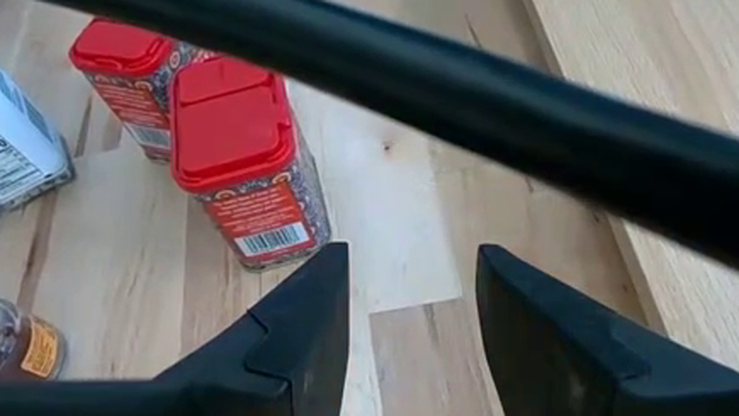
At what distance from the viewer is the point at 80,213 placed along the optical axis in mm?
299

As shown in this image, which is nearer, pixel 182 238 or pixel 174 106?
pixel 174 106

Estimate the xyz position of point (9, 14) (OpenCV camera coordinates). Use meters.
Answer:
(-0.273, -0.147, 0.401)

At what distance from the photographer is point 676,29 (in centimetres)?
25.6

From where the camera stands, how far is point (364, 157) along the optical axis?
0.964ft

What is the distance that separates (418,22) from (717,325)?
0.235 meters

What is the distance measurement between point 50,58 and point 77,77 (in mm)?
34

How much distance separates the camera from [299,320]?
0.073m

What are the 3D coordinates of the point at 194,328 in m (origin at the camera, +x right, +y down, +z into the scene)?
(-0.081, 0.055, 0.257)

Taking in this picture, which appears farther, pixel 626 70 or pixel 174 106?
pixel 626 70

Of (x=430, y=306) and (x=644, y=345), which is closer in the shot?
(x=644, y=345)

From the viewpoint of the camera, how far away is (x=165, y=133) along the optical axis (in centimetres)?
27.7

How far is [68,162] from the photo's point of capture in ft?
1.020

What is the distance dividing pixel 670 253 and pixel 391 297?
11.4cm

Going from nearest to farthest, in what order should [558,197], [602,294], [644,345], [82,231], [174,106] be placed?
[644,345] < [174,106] < [602,294] < [558,197] < [82,231]

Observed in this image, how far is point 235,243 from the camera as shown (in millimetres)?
243

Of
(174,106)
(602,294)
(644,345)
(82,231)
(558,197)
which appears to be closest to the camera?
(644,345)

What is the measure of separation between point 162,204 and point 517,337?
0.250 meters

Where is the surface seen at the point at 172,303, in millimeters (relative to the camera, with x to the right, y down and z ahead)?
(-94, 45, 265)

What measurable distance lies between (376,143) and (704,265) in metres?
0.162

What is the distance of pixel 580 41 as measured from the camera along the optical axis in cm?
26.0

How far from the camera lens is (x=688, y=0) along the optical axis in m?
0.265

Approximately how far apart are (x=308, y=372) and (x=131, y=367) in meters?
0.216
